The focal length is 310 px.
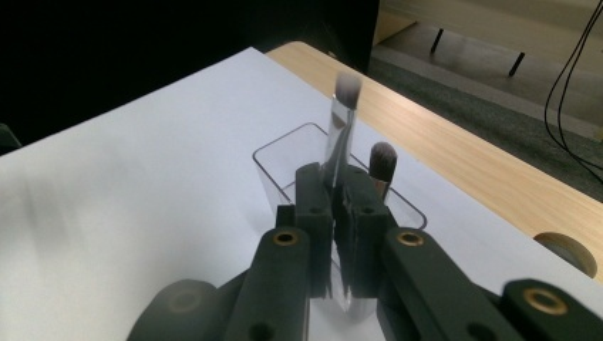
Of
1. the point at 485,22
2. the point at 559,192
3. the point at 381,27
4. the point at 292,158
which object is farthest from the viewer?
the point at 381,27

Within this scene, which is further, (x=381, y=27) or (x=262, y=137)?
(x=381, y=27)

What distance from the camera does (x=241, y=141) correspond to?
41.1 cm

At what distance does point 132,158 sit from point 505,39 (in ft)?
4.515

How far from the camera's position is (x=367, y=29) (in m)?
1.297

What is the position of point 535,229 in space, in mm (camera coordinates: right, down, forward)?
(231, 59, 303)

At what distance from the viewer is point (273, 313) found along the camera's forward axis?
49 mm

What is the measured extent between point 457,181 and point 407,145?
7.6 centimetres

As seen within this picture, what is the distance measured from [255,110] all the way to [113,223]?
0.764 ft

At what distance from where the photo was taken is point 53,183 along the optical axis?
40.2 cm

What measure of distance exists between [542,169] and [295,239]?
4.539 ft

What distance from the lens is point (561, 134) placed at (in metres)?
1.215

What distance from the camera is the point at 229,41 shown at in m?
0.916

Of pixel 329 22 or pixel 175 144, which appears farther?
pixel 329 22

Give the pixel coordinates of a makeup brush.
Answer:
[342, 128]

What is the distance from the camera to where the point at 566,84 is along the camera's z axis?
125.6 cm

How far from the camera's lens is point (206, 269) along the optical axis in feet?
0.969

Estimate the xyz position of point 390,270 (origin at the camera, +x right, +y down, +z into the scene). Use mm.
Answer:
(20, 22, 67)
